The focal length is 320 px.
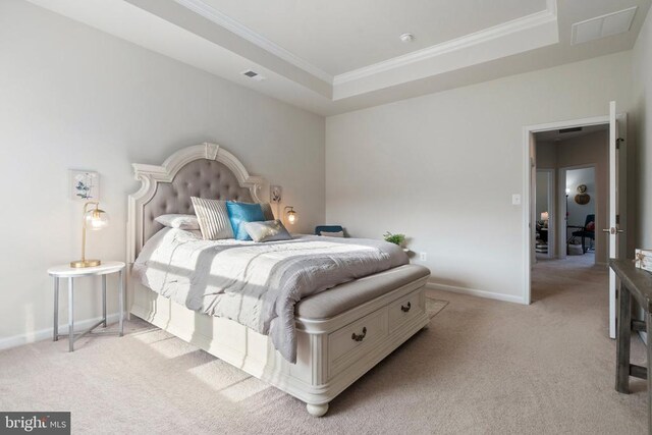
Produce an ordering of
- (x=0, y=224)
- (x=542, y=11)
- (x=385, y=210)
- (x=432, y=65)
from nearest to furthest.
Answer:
1. (x=0, y=224)
2. (x=542, y=11)
3. (x=432, y=65)
4. (x=385, y=210)

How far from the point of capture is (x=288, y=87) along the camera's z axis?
404 cm

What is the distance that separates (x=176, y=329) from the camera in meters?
2.54

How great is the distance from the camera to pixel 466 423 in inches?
63.1

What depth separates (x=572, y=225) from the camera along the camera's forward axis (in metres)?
9.24

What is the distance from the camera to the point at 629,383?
6.29ft

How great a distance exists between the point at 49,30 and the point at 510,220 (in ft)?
15.5

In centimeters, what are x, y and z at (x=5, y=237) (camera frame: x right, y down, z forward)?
(-236, 15, 239)

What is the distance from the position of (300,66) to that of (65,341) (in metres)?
3.56

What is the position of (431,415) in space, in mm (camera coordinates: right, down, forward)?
(540, 1013, 1663)

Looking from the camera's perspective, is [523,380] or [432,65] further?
[432,65]

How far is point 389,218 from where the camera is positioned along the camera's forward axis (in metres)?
4.69

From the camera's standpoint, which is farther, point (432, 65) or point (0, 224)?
point (432, 65)

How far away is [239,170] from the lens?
154 inches

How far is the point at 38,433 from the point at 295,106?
4287mm

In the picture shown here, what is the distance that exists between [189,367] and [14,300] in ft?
4.95

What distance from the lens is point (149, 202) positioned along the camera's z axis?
3.09 metres

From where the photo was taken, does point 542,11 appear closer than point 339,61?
Yes

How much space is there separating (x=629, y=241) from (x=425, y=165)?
2.21 m

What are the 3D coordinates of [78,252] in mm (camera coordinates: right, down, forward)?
(-2092, 293, 2748)

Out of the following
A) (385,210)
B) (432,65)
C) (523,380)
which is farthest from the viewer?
(385,210)

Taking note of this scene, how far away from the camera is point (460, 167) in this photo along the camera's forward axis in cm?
406

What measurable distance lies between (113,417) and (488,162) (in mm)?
4096
